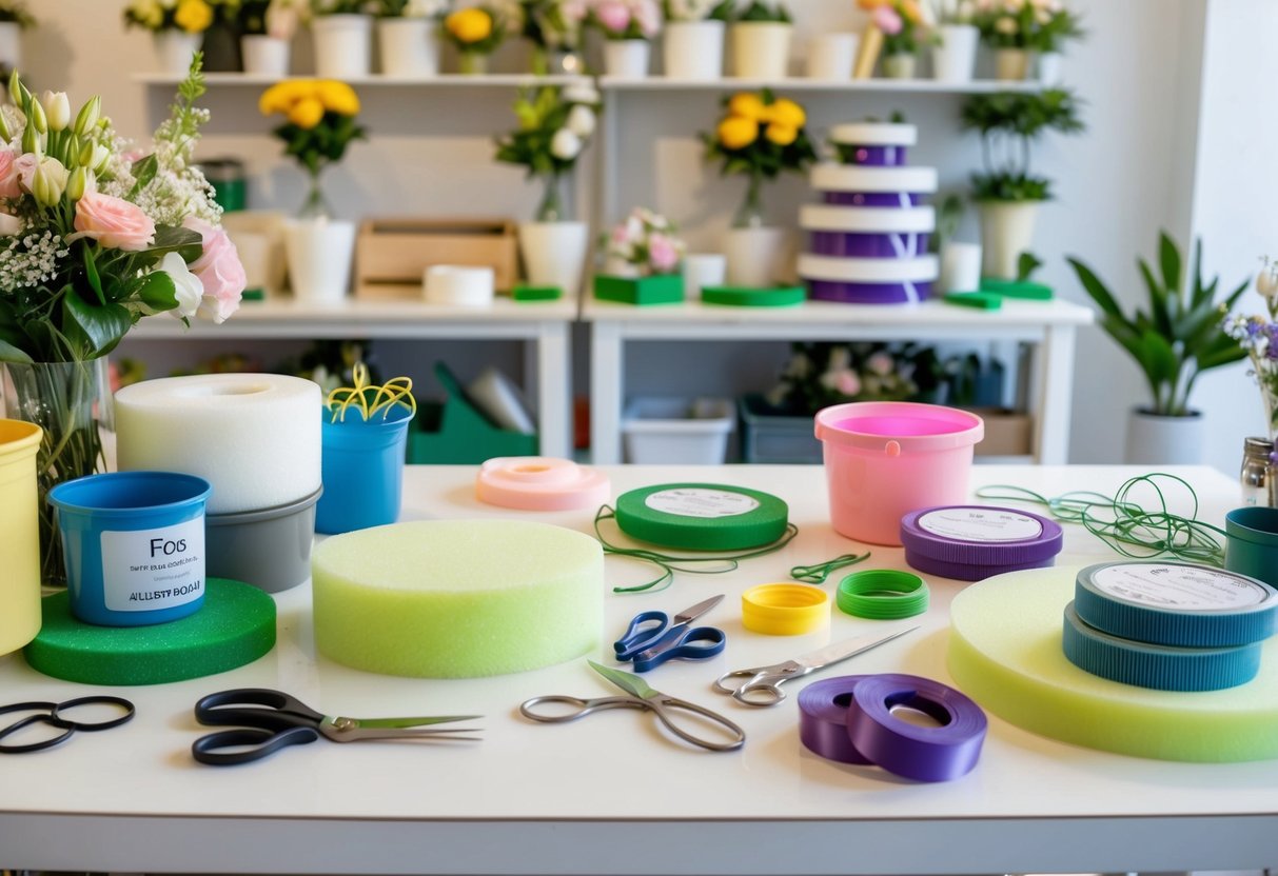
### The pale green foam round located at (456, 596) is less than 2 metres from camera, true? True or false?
true

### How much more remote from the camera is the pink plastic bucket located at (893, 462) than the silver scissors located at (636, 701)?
0.35 metres

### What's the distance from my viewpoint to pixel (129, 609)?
1.52 metres

